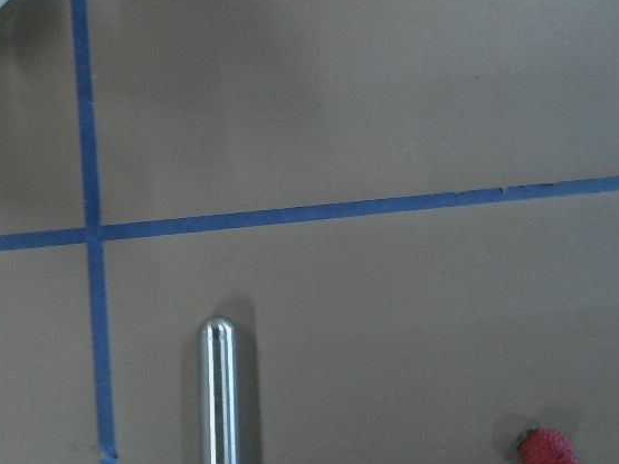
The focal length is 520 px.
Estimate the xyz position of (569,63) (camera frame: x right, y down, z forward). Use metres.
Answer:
(0.178, -0.116, 0.358)

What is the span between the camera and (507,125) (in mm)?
351

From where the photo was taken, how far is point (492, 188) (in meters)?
0.346

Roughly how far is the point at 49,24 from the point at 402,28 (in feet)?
0.752

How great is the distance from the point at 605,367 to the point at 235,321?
24.4cm

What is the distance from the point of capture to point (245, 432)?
317 millimetres

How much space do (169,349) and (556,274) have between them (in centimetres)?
25.6

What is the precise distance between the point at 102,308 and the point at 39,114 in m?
0.128

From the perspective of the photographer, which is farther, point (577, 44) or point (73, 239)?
point (577, 44)

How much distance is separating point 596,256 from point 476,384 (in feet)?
0.387

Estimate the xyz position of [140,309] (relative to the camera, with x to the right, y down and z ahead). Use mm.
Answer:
(-105, 48, 322)

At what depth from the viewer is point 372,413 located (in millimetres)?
325

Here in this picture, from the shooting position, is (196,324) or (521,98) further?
(521,98)

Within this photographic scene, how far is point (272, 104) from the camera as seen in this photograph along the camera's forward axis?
1.118 feet

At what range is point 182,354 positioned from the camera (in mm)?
321

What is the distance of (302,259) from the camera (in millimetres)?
332

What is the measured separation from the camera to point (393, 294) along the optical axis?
13.14 inches

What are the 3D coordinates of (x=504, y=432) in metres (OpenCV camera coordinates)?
(0.125, 0.129, 0.330)

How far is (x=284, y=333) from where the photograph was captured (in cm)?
32.6

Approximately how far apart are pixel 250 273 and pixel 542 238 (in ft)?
0.636
